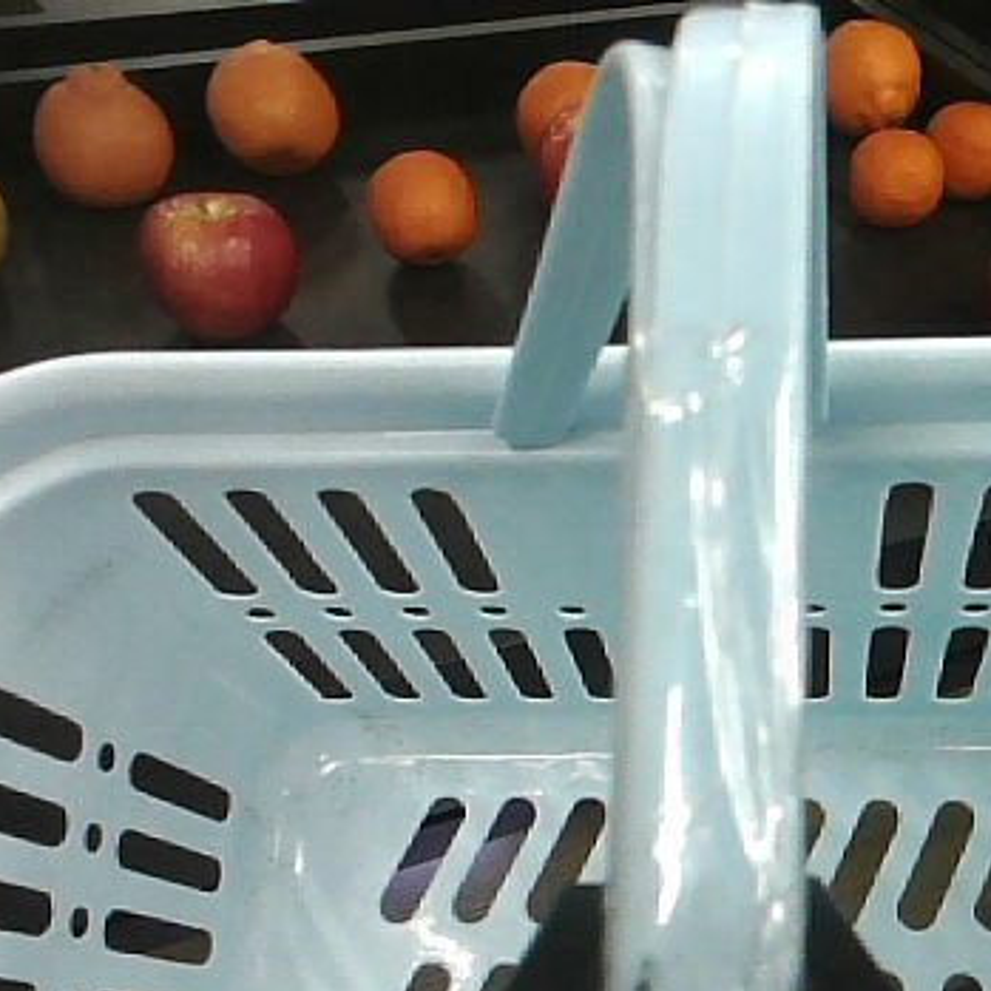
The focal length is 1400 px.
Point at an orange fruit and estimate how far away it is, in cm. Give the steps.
Location: (271, 100)
Opposite edges: (230, 150), (314, 66)
Apparent size = √((314 − 230)² + (150 − 66)²) = 119 px
Physical size ≈ 8.7 cm
Distance from the camera = focal length × physical size ÷ apparent size = 1400 × 8.7 ÷ 119 = 102.4 cm
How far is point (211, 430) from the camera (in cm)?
23.1
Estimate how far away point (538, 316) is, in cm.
18.6
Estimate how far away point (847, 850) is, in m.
0.33
